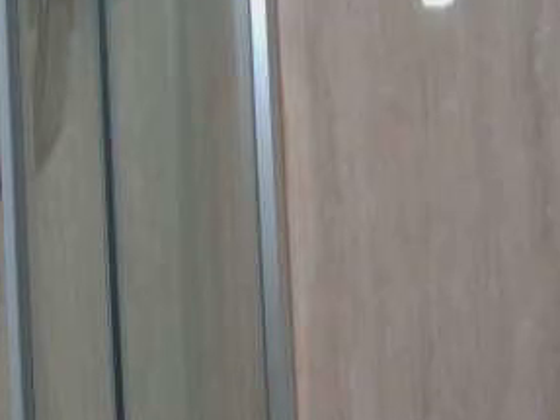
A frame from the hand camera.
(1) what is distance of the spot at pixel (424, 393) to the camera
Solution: around 0.786 meters
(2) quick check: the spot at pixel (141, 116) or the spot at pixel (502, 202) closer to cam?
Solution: the spot at pixel (141, 116)
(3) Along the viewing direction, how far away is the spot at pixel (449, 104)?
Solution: around 0.837 meters
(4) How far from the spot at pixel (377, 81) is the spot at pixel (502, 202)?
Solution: around 0.210 meters
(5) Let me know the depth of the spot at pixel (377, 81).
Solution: around 0.869 meters
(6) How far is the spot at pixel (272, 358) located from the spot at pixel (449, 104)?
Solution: around 0.343 meters
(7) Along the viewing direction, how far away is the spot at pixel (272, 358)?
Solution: around 0.819 meters
